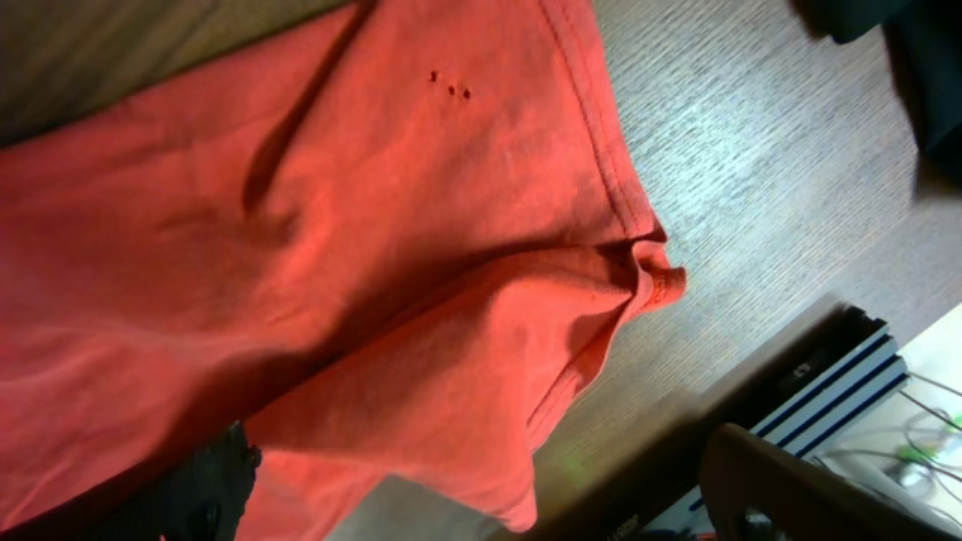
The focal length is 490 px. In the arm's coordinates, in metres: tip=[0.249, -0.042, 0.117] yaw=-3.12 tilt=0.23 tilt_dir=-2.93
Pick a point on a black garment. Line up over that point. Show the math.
Black garment: at (929, 27)
Going straight down, the gripper lands at: (413, 247)
Gap right in the picture ~ 0.233 m
Gap up in the picture ~ 0.088 m
Picture right, in the arm's axes = (cos(yaw), sin(yaw)) = (cos(-3.12), sin(-3.12)) = (-1.000, -0.022)
Picture up, in the arm's axes = (-sin(yaw), cos(yaw)) = (0.022, -1.000)
Move = gap right * picture right + gap up * picture up = 0.233 * (-1.000, -0.022) + 0.088 * (0.022, -1.000) = (-0.231, -0.093) m
Goal = tip + move = (0.249, -0.042) + (-0.231, -0.093) = (0.018, -0.135) m
Distance to move = sqrt((-0.231)**2 + (-0.093)**2) = 0.249 m
Lined up before moving (within 0.02 m)? 0.249 >= 0.02, so no
